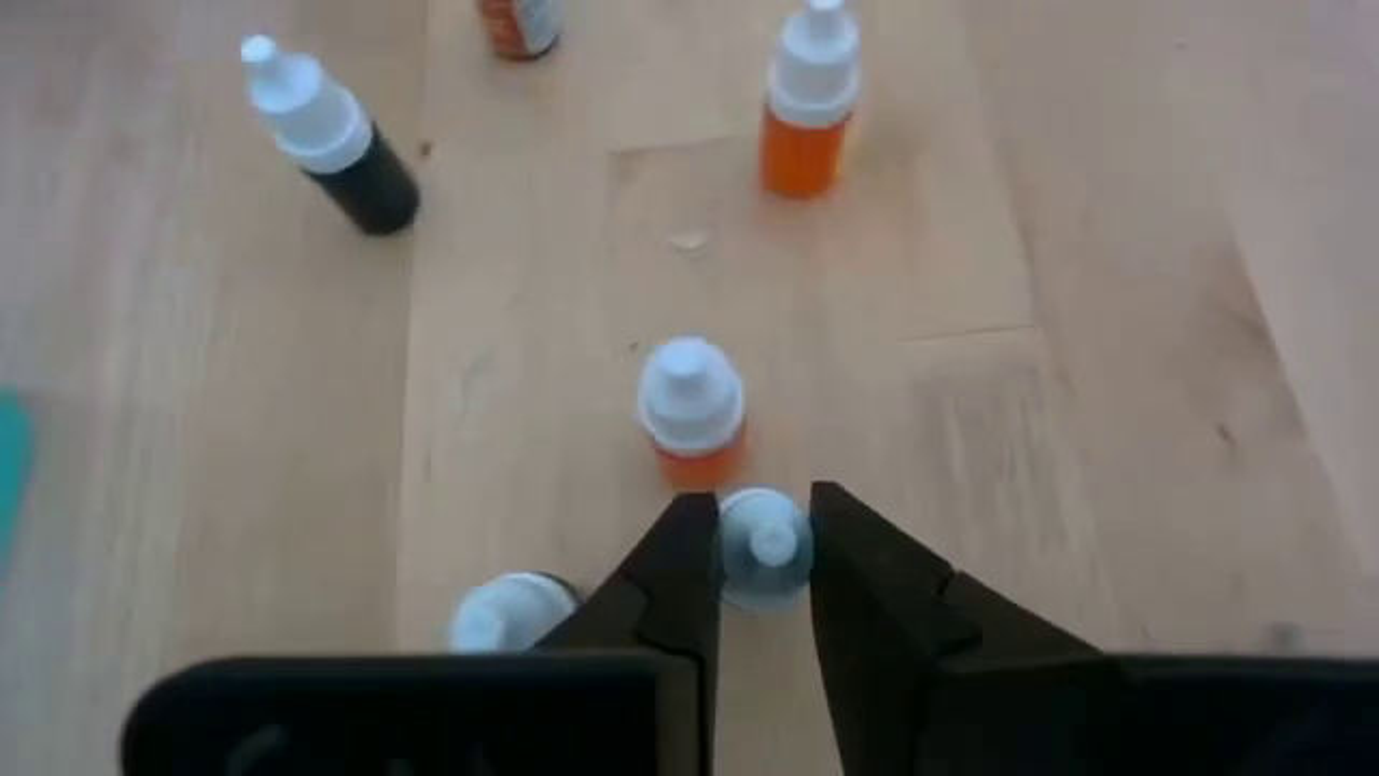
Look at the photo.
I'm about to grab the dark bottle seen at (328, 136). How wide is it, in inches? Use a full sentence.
Edge to edge, the dark bottle seen at (328, 136) spans 0.7 in.
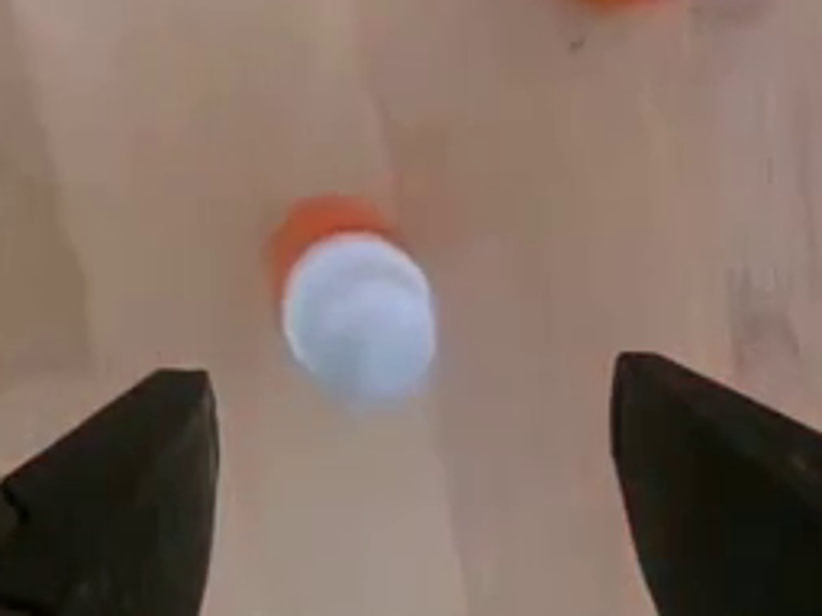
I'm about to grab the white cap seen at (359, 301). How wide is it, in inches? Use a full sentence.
Edge to edge, the white cap seen at (359, 301) spans 0.6 in.
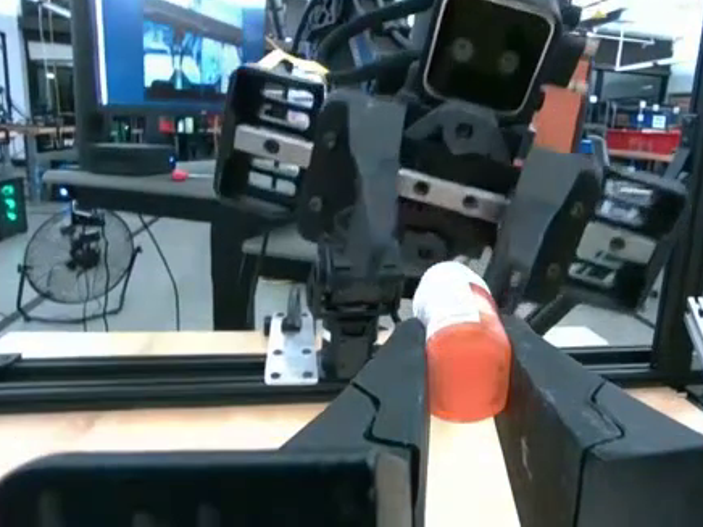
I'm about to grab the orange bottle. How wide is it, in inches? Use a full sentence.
Edge to edge, the orange bottle spans 0.6 in.
